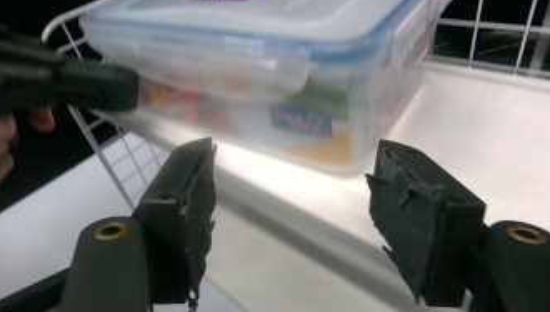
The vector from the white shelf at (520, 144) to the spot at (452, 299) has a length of 6 inches.
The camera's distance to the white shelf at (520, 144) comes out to 8 inches.
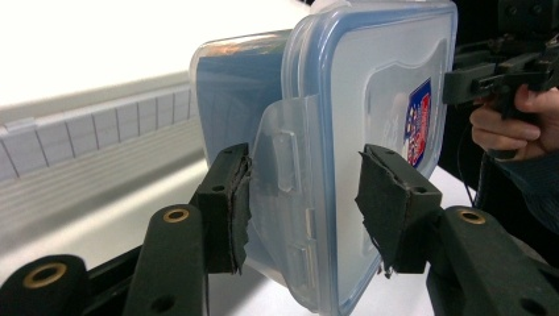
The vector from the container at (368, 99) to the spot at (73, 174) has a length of 13 inches.
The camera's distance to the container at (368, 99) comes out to 5 inches.
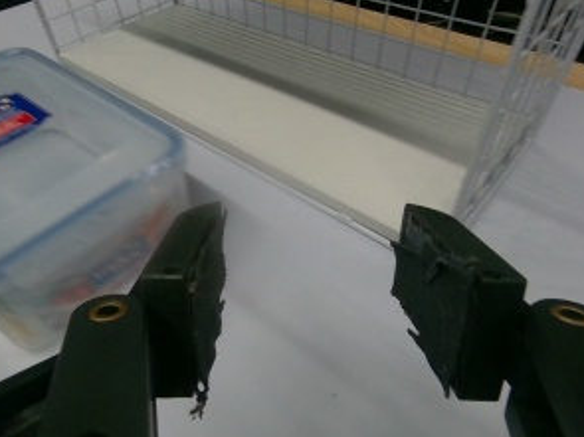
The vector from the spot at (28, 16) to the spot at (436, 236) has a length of 23 inches.
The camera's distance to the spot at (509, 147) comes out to 11 inches.
